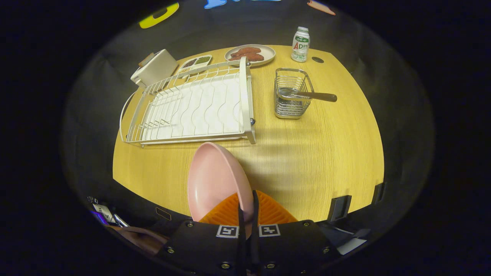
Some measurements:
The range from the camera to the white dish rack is 32.8 cm.
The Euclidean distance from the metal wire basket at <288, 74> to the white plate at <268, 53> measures 17.1 cm.
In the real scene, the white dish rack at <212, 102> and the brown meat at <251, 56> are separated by 27.4 cm, point to point.
